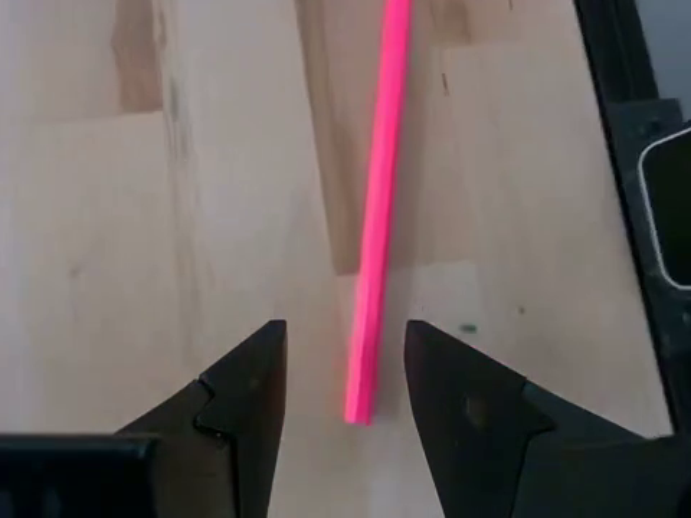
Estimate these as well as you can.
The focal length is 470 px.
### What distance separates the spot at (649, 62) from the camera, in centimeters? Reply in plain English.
The range from the camera to the spot at (649, 62) is 16.3 cm.

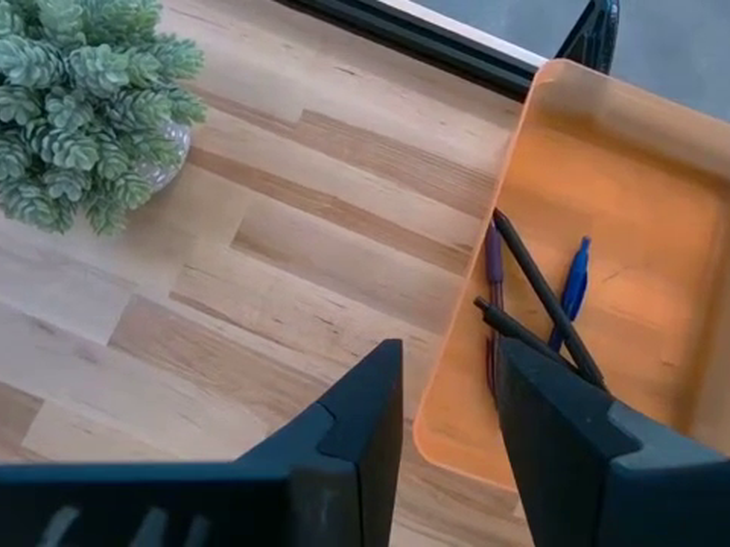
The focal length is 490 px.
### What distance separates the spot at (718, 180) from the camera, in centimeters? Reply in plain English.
The range from the camera to the spot at (718, 180) is 33.8 cm.

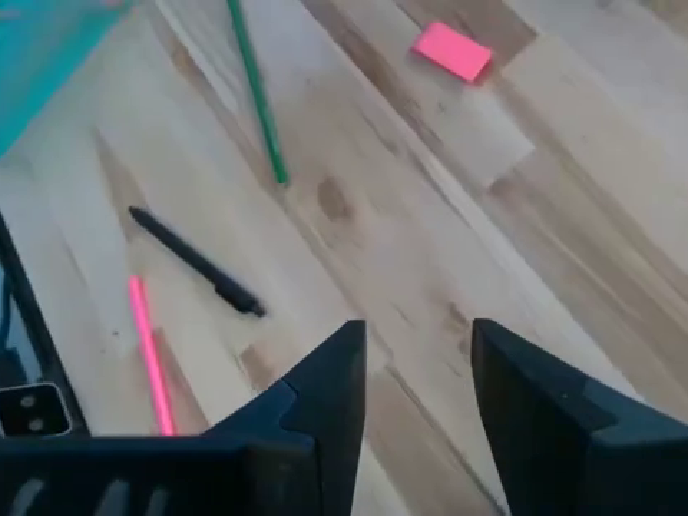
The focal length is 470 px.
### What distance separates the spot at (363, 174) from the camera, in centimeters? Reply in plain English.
The range from the camera to the spot at (363, 174) is 28.6 cm.

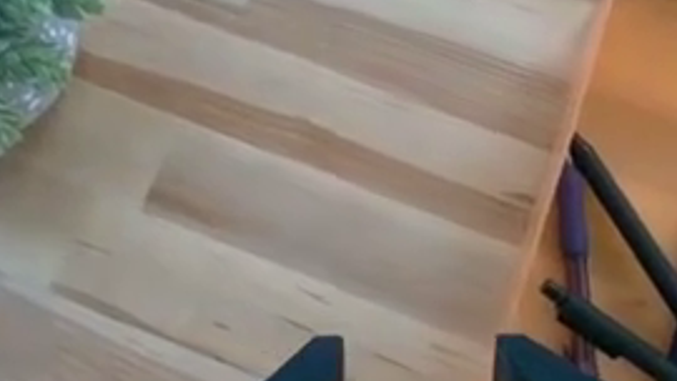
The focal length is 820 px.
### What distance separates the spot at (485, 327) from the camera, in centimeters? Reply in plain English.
The range from the camera to the spot at (485, 327) is 33.6 cm.

